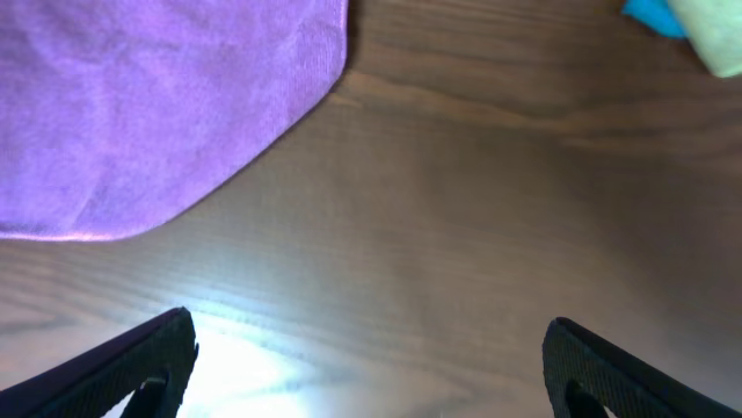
How far is the purple cloth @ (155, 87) from where the picture was taken? Answer: Estimated at 0.258 metres.
wrist camera vertical offset from the gripper axis to the purple cloth Answer: That's 0.039 metres up, gripper frame.
Where does the purple cloth sit laterally compared with the fingertips? Answer: Around 0.148 metres to the left.
